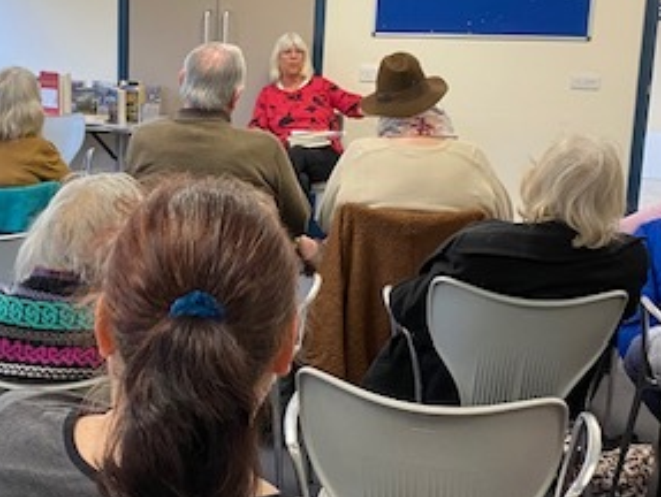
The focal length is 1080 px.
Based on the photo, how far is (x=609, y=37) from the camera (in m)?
6.69

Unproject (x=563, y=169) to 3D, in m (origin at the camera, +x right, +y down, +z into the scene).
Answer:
(0.55, -0.19, 2.72)

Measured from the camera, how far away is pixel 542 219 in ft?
9.17

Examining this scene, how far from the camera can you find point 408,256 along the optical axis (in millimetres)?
3260

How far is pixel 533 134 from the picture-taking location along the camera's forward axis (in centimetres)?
686

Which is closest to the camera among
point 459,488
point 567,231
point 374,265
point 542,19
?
point 459,488

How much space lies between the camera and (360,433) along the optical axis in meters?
1.92

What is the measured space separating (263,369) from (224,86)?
2.73m

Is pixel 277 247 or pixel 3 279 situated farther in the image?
pixel 3 279

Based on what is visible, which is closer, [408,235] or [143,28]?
[408,235]

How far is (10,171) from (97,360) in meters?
1.68

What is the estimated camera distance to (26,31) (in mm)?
7326

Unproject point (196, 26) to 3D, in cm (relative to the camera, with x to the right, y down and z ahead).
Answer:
(-88, -146, 707)

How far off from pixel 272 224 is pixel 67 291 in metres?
1.10

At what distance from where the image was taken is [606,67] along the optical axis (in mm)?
6727

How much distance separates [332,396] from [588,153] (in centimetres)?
114

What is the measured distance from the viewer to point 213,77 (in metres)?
3.62

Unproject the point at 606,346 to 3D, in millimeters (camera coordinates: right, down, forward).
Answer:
(680, 245, 2831)

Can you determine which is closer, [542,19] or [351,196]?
[351,196]

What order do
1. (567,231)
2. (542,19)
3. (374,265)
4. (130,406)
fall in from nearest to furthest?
1. (130,406)
2. (567,231)
3. (374,265)
4. (542,19)

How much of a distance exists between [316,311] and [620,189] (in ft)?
3.34

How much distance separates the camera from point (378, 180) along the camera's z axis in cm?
337

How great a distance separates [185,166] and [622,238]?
4.54 ft
